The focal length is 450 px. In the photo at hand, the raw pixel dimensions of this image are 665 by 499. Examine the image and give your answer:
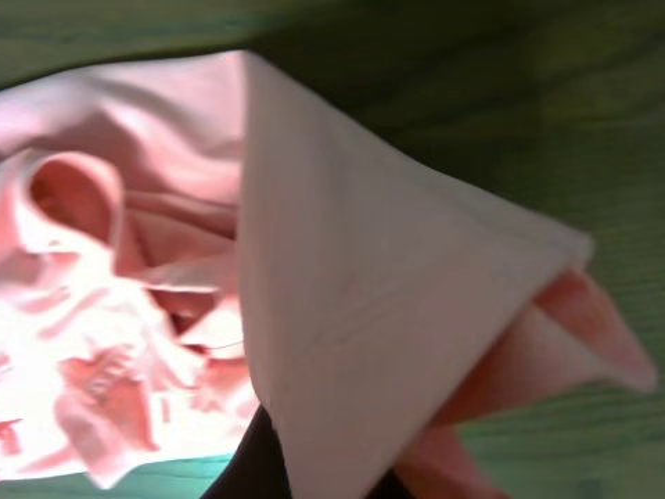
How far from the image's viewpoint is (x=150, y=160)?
187 mm

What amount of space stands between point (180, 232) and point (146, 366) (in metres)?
0.061

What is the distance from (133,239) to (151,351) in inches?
1.94

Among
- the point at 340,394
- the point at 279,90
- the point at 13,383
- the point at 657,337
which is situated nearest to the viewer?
the point at 340,394

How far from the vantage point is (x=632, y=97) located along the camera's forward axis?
189 millimetres

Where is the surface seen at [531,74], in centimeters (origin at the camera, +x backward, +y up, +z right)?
(-18.5, 7.1, 8.0)

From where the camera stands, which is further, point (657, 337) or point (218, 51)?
point (657, 337)

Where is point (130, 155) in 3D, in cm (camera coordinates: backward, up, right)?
(-18.6, 4.0, -8.6)

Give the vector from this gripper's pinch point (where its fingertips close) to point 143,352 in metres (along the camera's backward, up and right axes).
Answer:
(-0.096, -0.010, -0.077)

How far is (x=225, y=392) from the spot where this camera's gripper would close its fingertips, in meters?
0.112

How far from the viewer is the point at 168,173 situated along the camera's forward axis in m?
0.189

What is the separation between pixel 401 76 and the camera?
182mm

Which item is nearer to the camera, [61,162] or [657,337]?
[61,162]

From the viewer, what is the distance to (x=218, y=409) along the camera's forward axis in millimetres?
195

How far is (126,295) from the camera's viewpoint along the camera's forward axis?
0.183m

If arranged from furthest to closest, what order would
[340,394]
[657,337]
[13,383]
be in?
[657,337], [13,383], [340,394]

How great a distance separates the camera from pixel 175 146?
185 millimetres

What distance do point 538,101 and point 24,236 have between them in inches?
8.59

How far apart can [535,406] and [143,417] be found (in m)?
0.189

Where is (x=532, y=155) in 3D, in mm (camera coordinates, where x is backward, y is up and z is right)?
(-194, 40, 85)

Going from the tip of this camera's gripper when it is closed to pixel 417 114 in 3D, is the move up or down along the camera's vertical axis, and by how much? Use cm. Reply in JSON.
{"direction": "up", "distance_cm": 9.0}

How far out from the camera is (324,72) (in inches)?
7.11

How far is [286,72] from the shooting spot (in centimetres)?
18.0

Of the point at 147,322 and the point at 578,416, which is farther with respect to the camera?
the point at 578,416

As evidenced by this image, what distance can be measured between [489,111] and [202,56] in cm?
11.9

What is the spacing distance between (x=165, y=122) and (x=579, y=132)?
17.3 centimetres

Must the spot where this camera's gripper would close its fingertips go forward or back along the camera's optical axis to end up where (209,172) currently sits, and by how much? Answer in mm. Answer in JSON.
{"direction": "forward", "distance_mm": 95}
